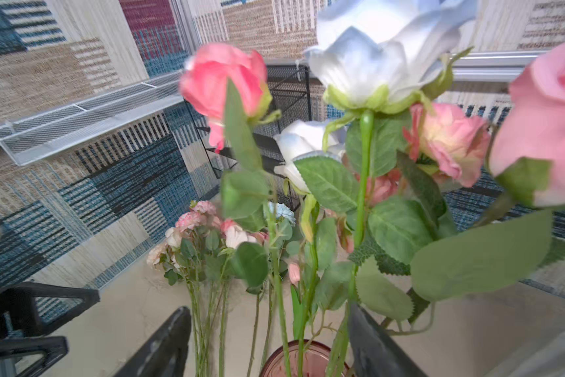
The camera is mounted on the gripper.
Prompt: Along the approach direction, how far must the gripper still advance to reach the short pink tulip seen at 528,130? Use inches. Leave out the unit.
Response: 1.2

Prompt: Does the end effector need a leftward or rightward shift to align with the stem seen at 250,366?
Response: left

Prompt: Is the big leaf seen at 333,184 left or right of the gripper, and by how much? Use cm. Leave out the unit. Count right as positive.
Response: +4.5

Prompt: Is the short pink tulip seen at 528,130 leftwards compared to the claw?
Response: No.

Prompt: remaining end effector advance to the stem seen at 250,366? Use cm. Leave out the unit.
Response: 17.3

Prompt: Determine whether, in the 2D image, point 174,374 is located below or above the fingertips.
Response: Below.

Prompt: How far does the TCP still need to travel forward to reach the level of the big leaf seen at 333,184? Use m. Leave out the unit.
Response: 0.084

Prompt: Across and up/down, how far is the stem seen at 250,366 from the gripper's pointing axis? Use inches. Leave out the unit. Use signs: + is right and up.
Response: -1.5, -14.2

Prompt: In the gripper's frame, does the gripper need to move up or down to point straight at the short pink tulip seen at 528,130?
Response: up

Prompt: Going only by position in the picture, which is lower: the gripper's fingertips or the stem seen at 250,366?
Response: The stem seen at 250,366.

